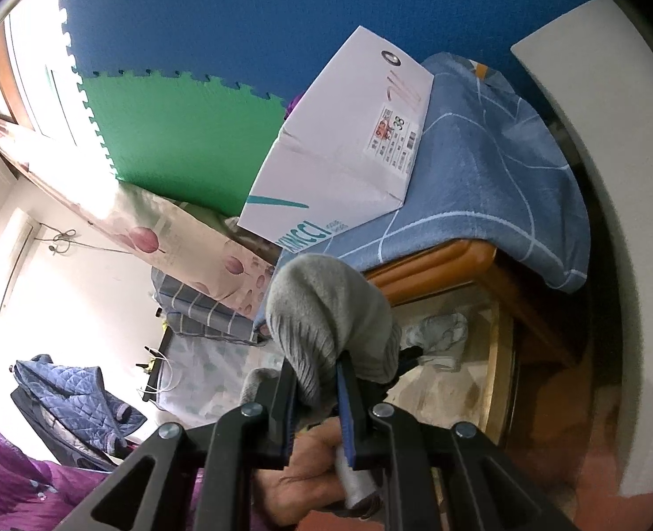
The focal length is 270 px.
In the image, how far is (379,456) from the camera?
63mm

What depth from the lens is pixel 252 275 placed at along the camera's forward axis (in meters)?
0.954

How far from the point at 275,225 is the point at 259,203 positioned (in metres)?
0.062

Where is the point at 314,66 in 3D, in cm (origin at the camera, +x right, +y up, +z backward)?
(-1.8, 37.9, -41.5)

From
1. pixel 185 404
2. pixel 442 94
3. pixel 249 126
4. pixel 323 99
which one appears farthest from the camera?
pixel 185 404

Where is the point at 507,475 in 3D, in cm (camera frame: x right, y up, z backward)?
(4.9, -5.3, -4.2)

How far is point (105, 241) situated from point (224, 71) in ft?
5.484

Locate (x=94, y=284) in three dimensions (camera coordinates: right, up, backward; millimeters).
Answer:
(-1538, -96, -1316)

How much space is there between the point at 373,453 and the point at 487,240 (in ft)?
0.429

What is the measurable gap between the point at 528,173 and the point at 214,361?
1.417 metres

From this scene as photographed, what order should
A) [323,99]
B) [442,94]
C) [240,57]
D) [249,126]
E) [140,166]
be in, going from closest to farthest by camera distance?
[323,99]
[442,94]
[240,57]
[249,126]
[140,166]

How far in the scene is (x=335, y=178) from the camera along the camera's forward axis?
21.1 centimetres

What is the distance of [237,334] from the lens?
1134 mm

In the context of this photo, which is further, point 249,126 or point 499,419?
point 249,126

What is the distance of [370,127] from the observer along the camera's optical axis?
8.26 inches

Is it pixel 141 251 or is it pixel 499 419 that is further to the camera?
pixel 141 251

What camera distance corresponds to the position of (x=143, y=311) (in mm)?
1448

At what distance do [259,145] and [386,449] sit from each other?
74.4cm

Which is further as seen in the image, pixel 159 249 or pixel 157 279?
pixel 157 279

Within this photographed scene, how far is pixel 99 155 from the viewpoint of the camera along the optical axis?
66.6cm

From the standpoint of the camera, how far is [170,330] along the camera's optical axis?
117.7 centimetres

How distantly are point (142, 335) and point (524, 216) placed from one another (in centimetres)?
185.0

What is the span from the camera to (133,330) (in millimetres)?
1365
